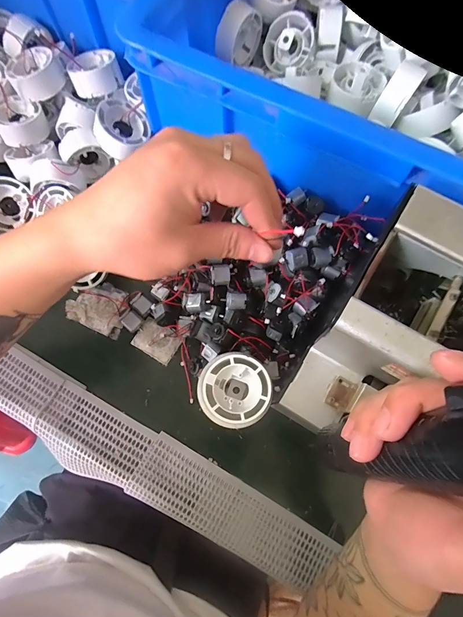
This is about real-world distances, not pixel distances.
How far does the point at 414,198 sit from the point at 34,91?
1.321ft

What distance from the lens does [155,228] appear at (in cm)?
18.9

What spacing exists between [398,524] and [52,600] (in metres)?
0.296

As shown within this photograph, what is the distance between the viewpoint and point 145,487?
0.316 m

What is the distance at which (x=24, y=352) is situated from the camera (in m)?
0.341

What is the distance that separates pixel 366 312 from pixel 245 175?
112mm

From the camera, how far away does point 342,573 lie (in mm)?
212

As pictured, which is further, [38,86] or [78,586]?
[38,86]

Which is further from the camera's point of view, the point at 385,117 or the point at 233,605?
the point at 233,605

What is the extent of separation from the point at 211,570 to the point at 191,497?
7.56 inches

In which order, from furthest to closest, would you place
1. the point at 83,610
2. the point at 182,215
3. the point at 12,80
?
the point at 12,80
the point at 83,610
the point at 182,215

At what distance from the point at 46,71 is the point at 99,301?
24.7 centimetres

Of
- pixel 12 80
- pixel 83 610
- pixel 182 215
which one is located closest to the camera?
pixel 182 215

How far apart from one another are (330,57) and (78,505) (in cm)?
60.3

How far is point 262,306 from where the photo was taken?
0.332 meters

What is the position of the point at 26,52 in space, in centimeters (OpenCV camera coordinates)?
(-22.2, -27.4, 39.4)

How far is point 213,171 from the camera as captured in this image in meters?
0.183

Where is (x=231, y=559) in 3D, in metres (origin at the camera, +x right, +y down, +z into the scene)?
(0.000, 0.344, 0.418)

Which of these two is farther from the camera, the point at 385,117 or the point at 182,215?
the point at 385,117

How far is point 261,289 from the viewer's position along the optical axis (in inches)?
13.25

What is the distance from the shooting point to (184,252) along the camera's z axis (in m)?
0.203

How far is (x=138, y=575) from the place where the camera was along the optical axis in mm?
330

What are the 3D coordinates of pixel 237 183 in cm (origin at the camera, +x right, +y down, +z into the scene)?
(0.3, -6.6, 19.0)
